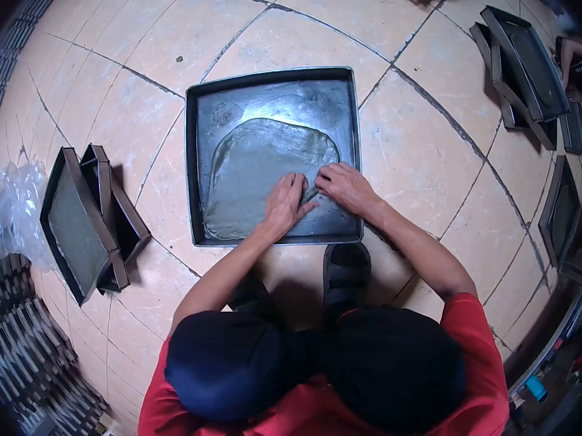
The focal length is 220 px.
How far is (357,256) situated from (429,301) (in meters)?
0.307

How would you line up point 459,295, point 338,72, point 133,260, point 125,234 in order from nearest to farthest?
point 459,295
point 338,72
point 125,234
point 133,260

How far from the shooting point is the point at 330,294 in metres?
0.515

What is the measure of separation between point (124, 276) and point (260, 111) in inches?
25.10

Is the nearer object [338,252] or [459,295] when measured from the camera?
[459,295]

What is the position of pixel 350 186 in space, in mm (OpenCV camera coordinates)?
(117, -62, 424)

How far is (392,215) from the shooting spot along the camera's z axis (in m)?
0.403

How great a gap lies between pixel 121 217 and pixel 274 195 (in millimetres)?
464

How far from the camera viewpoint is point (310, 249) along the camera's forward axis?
55.6 cm

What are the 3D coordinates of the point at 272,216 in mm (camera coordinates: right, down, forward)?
(-37, -3, 451)

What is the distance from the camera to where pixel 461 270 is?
302mm

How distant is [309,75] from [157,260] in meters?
0.689

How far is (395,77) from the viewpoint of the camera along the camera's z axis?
1.513 ft

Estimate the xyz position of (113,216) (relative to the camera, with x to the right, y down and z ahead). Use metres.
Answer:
(-0.526, -0.007, 0.508)

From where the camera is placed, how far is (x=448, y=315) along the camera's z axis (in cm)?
23.7

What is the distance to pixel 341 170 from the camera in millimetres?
443

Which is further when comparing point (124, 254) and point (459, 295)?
point (124, 254)

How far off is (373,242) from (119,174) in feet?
2.610

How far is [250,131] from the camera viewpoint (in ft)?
1.652

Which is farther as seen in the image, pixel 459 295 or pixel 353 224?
pixel 353 224

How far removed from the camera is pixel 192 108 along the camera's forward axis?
18.93 inches

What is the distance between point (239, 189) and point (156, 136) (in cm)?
30.6

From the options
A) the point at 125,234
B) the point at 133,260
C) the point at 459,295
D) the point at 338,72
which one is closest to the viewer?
the point at 459,295
